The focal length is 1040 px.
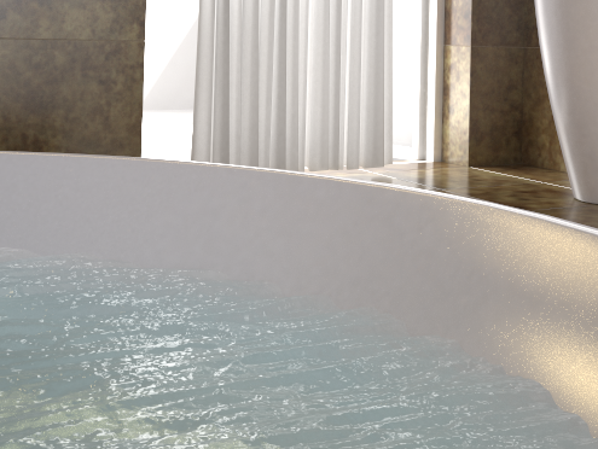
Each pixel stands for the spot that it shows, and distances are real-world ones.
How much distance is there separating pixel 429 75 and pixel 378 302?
2.07m

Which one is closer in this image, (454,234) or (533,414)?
(533,414)

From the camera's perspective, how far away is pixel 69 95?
2.52 meters

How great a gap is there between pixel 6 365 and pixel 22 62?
5.14 feet

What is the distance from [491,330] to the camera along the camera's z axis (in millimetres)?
1064

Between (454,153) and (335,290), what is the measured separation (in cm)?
196

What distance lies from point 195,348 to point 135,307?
0.16 metres

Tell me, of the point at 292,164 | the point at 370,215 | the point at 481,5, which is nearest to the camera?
the point at 370,215

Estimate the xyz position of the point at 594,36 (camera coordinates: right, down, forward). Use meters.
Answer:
(0.67, -0.42, 2.30)

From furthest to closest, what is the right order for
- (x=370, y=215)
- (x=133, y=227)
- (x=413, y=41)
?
(x=413, y=41), (x=133, y=227), (x=370, y=215)

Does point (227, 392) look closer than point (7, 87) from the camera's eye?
Yes

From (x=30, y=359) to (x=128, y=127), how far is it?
1621mm

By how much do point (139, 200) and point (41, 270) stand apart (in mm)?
168

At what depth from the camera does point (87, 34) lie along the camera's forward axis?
99.0 inches

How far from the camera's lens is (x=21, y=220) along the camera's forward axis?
1489mm

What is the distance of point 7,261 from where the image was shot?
145 centimetres

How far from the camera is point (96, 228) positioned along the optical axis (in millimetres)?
1462

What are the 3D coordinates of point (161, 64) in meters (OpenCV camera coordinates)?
(-0.68, -0.79, 5.19)

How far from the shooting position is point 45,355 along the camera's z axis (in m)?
1.04

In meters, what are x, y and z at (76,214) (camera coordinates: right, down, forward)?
(-0.30, -0.02, 1.48)

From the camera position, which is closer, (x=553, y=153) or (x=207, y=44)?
(x=207, y=44)

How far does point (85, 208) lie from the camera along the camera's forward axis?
1.48 metres

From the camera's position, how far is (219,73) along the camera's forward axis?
2.61 m
